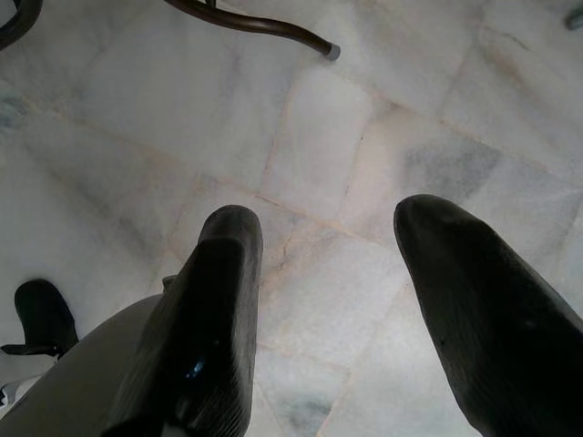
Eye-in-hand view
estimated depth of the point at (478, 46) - 70 centimeters
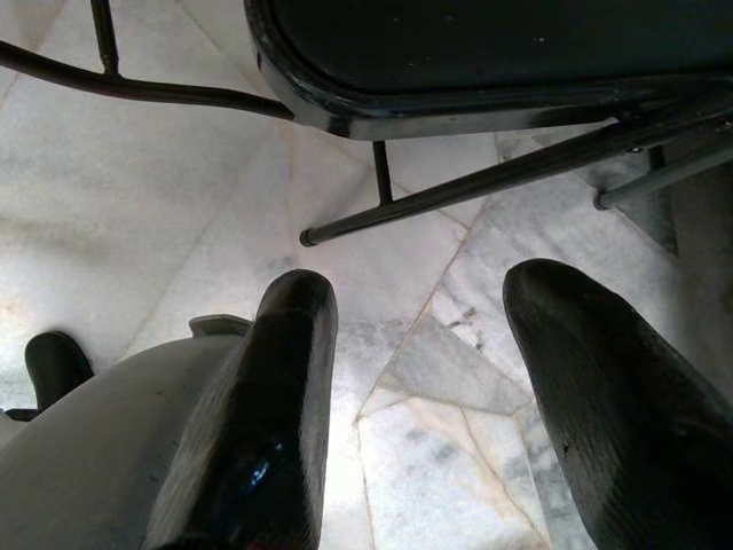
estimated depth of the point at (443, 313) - 65 centimeters
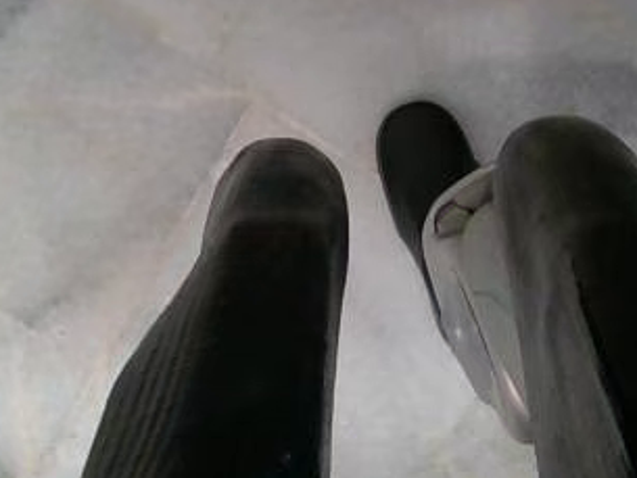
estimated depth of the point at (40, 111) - 67 centimeters
